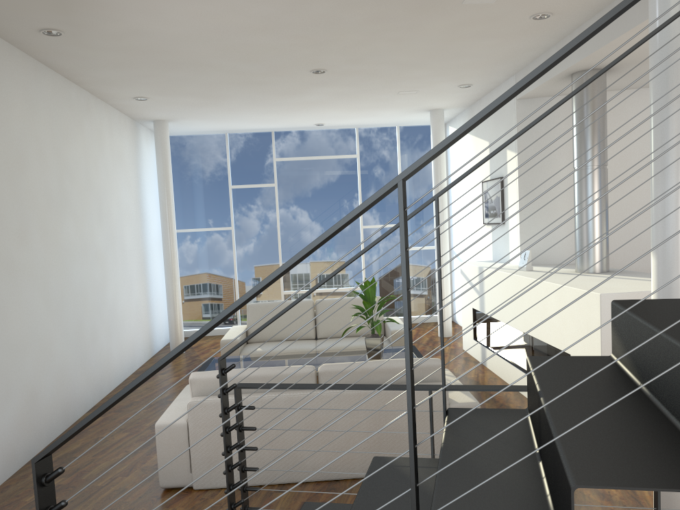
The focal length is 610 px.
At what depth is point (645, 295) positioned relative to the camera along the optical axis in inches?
121

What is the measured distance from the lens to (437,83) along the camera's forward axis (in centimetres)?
516

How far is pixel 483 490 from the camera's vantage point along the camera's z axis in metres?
1.31

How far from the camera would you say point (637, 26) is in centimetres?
316

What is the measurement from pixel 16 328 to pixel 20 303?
15cm

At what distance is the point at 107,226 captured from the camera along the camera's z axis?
5101mm

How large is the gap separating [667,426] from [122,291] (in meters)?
4.94

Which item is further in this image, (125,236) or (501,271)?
(125,236)

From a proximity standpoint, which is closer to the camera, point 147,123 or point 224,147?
point 147,123

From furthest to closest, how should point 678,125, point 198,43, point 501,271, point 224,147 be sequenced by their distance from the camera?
point 224,147
point 501,271
point 198,43
point 678,125

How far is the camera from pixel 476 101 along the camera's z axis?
239 inches

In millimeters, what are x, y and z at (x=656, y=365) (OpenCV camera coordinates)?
(699, 243, 1331)

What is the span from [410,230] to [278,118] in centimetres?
214

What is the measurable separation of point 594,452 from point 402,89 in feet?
15.2

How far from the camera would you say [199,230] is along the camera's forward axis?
23.9 ft

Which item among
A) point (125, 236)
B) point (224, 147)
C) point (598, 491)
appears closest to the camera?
point (598, 491)

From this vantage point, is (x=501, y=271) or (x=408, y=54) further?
(x=501, y=271)

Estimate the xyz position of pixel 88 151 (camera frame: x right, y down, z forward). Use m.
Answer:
(-1.96, -0.81, 4.78)

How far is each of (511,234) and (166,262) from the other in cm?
343

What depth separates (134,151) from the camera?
6085 mm

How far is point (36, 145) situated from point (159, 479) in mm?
2245

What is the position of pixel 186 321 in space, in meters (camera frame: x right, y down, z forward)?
(-1.87, 0.81, 7.36)

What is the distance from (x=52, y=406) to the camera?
3.82 meters
